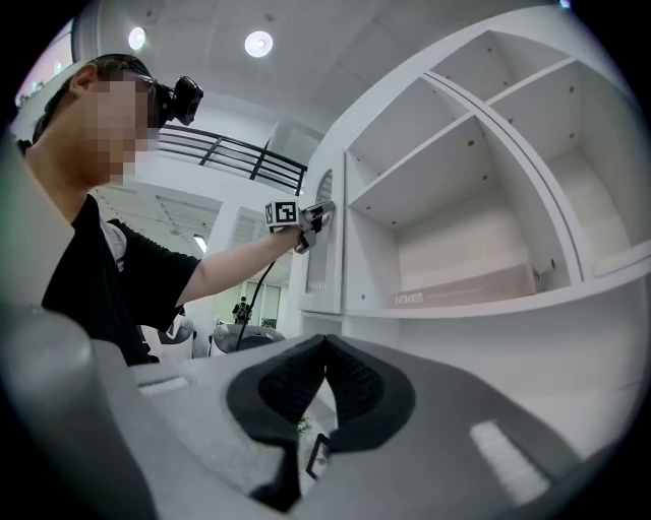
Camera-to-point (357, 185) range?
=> approximately 52.0 cm
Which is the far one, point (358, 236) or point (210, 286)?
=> point (358, 236)
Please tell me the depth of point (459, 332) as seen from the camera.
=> approximately 30.0 cm
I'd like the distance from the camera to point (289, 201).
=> approximately 36.3 cm
